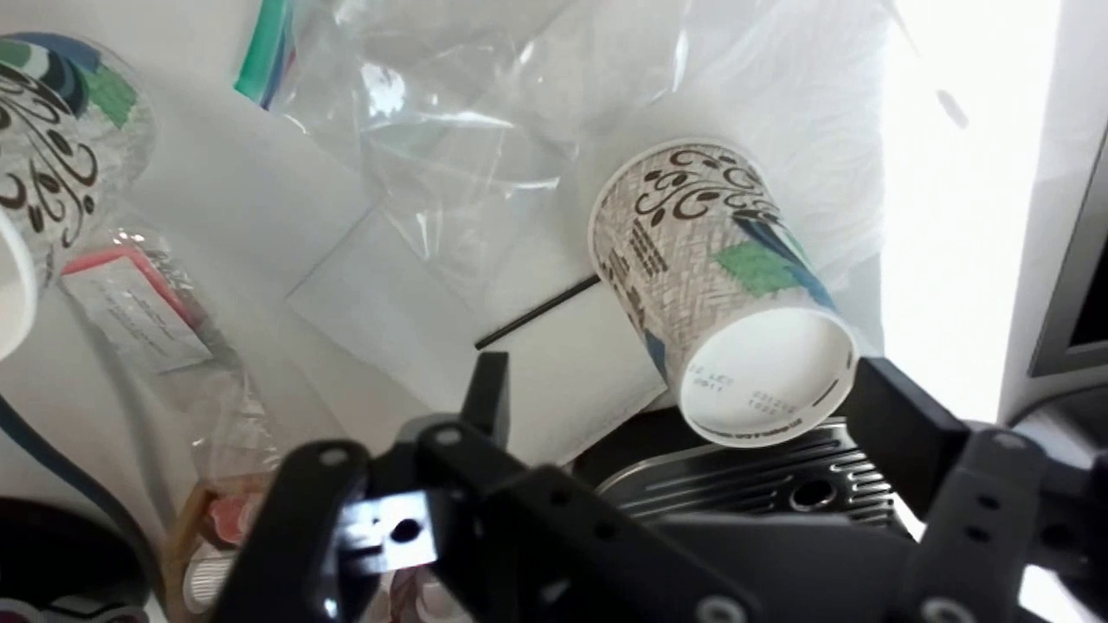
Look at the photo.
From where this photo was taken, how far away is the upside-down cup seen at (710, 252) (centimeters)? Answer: 22.7 cm.
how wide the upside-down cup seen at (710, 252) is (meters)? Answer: 0.066 m.
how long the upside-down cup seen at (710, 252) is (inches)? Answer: 5.4 in.
